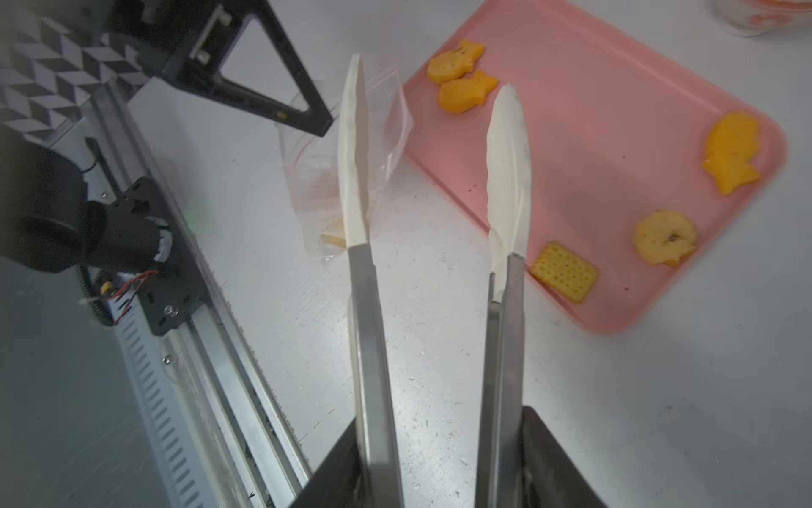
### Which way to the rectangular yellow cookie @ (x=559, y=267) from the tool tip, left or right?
Right.

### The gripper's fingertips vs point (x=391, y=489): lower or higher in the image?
Higher.

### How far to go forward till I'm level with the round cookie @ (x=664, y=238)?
About 0.146 m.

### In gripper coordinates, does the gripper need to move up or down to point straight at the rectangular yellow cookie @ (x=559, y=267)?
Down.

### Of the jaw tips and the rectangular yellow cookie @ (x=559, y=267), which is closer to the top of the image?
The rectangular yellow cookie @ (x=559, y=267).

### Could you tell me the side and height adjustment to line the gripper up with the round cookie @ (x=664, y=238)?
Right: 0.184 m, up: 0.005 m.

